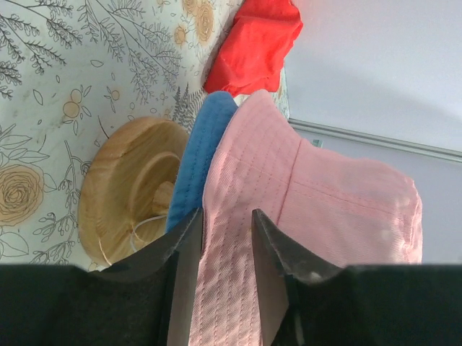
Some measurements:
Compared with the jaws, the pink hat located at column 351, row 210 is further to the right in the image.
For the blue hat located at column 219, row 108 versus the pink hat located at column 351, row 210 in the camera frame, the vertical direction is up.
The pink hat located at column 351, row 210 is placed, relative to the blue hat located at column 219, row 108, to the right in this shot.
